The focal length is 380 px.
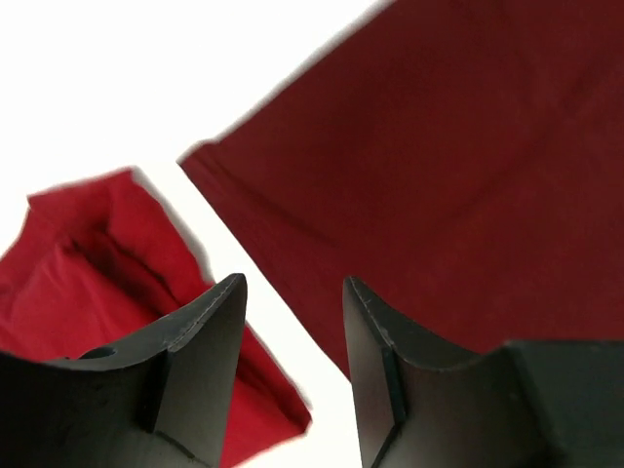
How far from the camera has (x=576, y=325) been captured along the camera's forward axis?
0.813 feet

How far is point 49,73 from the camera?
0.220 m

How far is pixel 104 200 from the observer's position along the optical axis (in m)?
0.229

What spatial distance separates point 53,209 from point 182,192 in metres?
0.077

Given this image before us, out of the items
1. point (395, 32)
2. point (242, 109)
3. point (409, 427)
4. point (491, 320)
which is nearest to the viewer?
point (409, 427)

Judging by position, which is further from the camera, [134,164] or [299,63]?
[134,164]

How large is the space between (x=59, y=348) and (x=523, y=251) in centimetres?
30.4

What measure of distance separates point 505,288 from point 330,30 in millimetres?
187

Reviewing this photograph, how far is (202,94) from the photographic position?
0.217 metres

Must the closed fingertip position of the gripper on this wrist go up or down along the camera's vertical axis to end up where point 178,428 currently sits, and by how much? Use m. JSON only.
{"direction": "down", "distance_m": 0.021}

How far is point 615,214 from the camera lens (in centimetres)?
21.8

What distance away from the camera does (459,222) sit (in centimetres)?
22.9

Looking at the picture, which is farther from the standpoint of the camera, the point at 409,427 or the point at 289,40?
the point at 289,40

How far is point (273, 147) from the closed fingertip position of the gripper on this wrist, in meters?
0.105

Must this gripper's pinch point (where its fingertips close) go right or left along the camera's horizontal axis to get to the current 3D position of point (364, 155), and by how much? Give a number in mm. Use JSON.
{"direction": "right", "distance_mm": 38}

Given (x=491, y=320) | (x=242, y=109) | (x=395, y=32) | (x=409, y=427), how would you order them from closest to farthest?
(x=409, y=427) → (x=395, y=32) → (x=242, y=109) → (x=491, y=320)

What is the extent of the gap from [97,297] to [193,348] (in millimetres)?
163

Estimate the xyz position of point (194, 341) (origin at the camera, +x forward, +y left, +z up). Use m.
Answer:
(0.087, 0.026, -0.023)

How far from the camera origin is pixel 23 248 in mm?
257

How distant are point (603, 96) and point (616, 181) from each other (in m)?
0.049

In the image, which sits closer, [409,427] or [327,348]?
[409,427]

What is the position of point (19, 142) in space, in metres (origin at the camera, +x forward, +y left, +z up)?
(0.236, 0.182, 0.061)

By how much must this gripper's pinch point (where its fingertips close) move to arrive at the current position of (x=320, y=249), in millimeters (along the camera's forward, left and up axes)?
(95, -13, 11)

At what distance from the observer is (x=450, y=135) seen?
0.697 feet

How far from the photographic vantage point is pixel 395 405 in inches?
2.64

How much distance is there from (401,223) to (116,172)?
0.176m

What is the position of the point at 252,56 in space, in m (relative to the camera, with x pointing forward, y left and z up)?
(0.207, 0.031, 0.101)
